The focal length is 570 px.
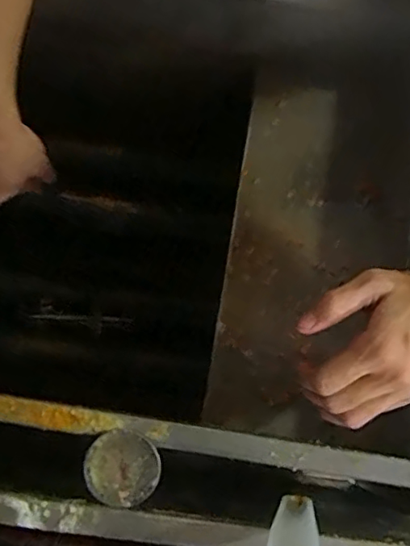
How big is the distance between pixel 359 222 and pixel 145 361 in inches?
11.49

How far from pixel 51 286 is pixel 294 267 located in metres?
0.30

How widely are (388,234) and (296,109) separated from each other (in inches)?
5.91

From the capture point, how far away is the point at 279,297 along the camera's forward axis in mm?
516

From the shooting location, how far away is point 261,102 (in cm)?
56.2

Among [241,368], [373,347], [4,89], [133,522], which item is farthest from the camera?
[241,368]

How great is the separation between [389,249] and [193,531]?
0.29m

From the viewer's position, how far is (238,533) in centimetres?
38.0

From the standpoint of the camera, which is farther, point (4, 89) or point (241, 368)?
point (241, 368)

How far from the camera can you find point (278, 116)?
21.98 inches

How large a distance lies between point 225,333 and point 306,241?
113mm

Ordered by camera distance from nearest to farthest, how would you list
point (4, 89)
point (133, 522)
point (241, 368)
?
point (133, 522) < point (4, 89) < point (241, 368)

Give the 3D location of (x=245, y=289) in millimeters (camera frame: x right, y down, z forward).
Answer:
(37, 16, 522)

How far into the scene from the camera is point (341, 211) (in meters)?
0.53

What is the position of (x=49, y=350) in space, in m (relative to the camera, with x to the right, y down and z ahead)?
(-0.175, 0.088, 0.655)

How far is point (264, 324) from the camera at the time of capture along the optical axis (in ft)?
1.67

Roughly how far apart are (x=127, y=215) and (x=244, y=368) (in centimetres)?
26.2

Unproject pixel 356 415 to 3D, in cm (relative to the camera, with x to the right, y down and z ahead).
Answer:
(10.1, 9.6, 37.5)

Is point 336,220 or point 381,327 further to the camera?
point 336,220

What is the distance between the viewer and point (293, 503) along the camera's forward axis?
40.1 cm

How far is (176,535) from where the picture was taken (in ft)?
1.27

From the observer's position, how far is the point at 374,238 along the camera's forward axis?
20.31 inches

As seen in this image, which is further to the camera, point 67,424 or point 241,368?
point 241,368
